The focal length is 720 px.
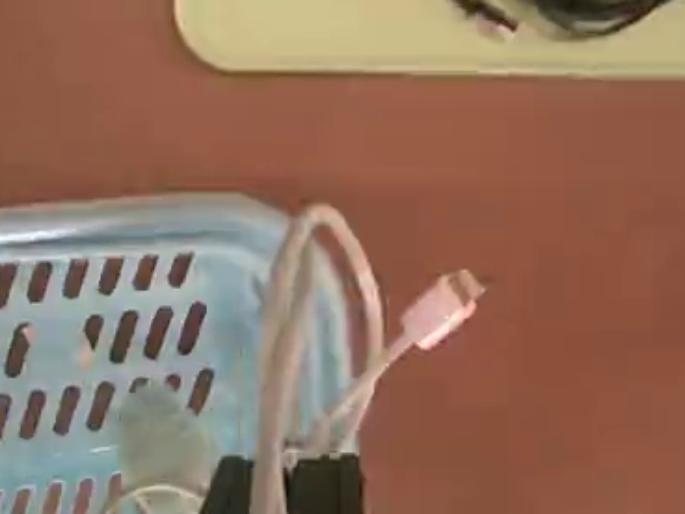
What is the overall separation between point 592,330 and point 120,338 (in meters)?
0.33

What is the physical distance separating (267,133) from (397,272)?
0.13 meters

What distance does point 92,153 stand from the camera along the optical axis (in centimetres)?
43.1

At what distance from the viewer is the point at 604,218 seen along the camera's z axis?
507 millimetres

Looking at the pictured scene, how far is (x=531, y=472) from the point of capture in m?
0.55

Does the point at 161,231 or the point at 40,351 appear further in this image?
the point at 40,351

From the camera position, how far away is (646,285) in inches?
20.76

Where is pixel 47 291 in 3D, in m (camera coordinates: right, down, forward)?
(-0.185, 0.022, 0.448)

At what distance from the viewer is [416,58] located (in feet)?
1.49

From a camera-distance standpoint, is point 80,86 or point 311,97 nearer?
point 80,86

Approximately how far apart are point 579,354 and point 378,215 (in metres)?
0.19

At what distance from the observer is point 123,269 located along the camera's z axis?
45.4 centimetres

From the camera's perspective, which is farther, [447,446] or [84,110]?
[447,446]

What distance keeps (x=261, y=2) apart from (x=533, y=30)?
0.17m

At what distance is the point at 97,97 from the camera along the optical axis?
0.42 meters

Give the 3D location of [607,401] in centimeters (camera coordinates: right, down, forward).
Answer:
(20.2, 11.0, 54.7)

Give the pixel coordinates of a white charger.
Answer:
(280, 390)

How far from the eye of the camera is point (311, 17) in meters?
0.43
